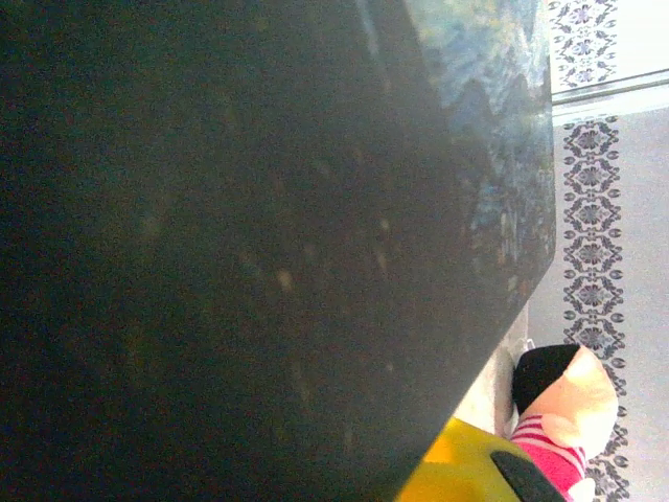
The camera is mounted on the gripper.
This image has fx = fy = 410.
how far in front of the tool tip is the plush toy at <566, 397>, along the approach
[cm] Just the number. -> 22.5
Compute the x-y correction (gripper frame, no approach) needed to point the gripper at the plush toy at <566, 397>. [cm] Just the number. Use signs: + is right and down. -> [22.7, 22.5]
